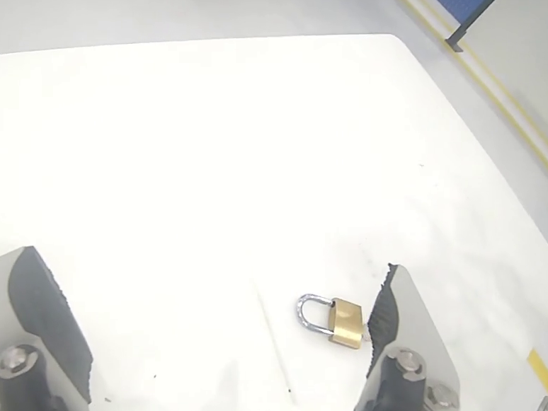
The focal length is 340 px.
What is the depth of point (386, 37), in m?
0.678
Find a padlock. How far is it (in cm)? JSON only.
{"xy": [345, 329], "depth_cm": 34.7}
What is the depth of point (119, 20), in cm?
133.0
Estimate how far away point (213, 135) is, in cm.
38.3
